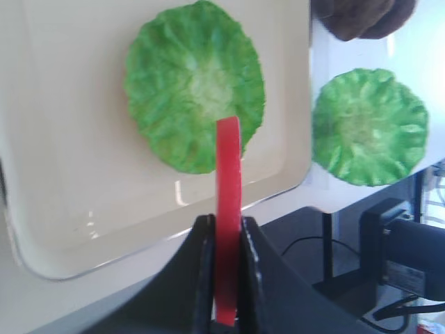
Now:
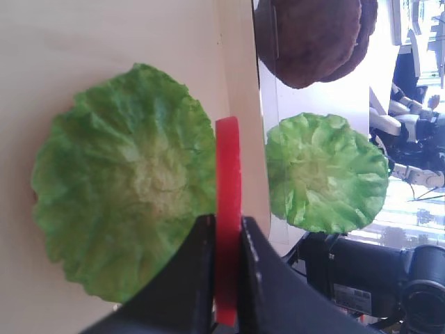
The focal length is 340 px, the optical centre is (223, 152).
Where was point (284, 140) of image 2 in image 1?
[335, 96]
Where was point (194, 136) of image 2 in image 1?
[243, 65]
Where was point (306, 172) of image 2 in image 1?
[353, 125]
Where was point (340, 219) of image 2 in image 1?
[381, 172]
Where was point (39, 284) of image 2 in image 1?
[123, 143]
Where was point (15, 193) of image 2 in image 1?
[115, 77]
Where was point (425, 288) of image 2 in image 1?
out of view
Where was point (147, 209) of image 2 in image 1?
[198, 108]
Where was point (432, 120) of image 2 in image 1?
out of view
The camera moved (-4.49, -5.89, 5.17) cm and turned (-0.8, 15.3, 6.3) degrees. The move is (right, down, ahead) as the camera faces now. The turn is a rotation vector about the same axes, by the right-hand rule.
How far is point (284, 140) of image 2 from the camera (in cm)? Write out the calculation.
Match in image 1: (335, 96)
Lens distortion: small
With the camera's turn undone = (335, 96) rotated by (0.8, -15.3, -6.3) degrees = (234, 87)
Disparity in y = 87 - 140 = -53 px
Pixels from centre = 87 - 152 = -65 px
Depth = (focal length · move down - pixels from centre · move ahead) / disparity = (340 · (-5.89) - (-65) · 5.17) / (-53) = (-2002.6 - (-336.05)) / (-53) = -1666.55 / (-53) = 31.4 cm
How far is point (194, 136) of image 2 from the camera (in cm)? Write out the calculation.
Match in image 1: (243, 65)
Lens distortion: small
With the camera's turn undone = (243, 65) rotated by (0.8, -15.3, -6.3) degrees = (141, 61)
Disparity in y = 61 - 136 = -75 px
Pixels from centre = 61 - 152 = -91 px
Depth = (focal length · move down - pixels from centre · move ahead) / disparity = (340 · (-5.89) - (-91) · 5.17) / (-75) = (-2002.6 - (-470.47)) / (-75) = -1532.13 / (-75) = 20.4 cm
